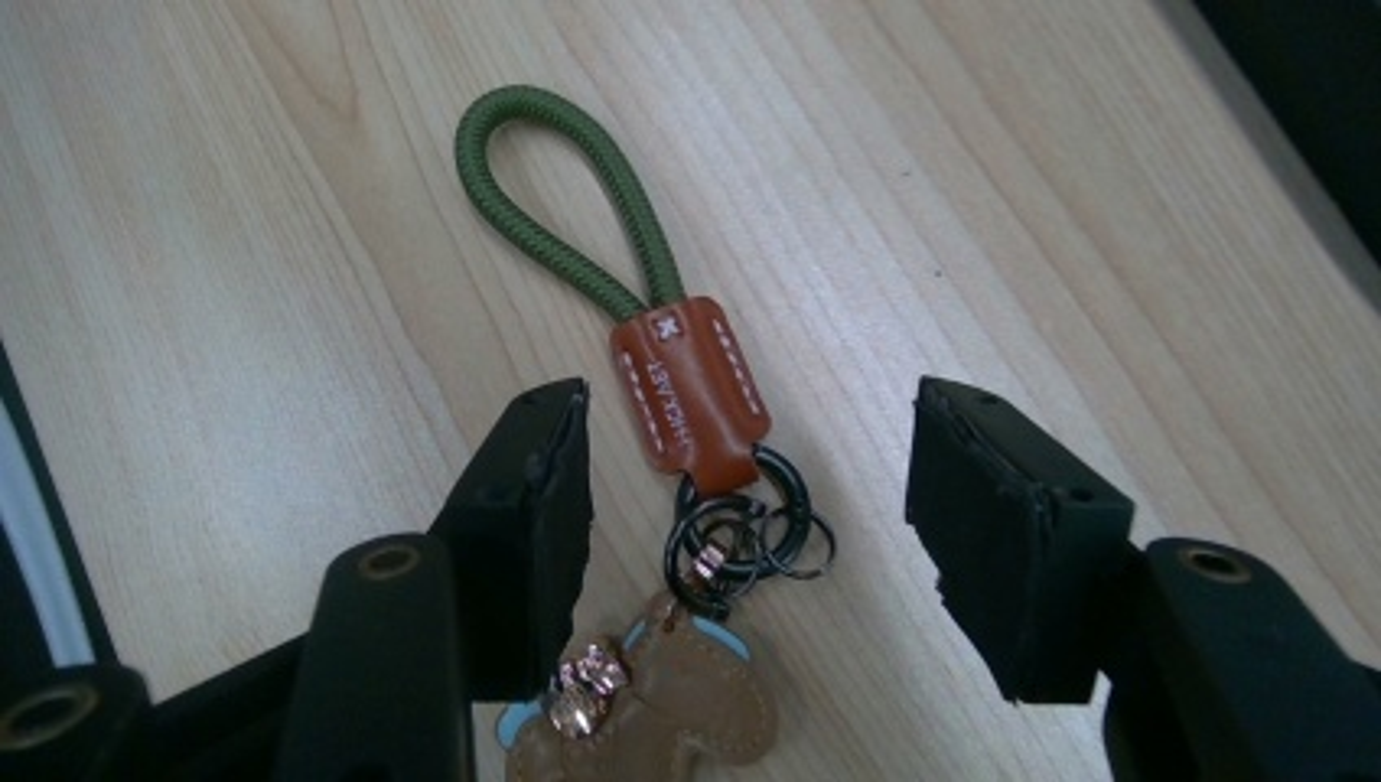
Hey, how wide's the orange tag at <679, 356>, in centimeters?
Maybe 2.4 cm.

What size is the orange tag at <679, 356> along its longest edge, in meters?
I'd guess 0.039 m.

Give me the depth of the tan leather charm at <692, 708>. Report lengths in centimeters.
Roughly 13.8 cm.

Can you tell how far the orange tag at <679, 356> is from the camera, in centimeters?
About 14.3 cm from the camera.

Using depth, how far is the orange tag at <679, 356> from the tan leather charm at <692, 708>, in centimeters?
It comes to 6.9 cm.

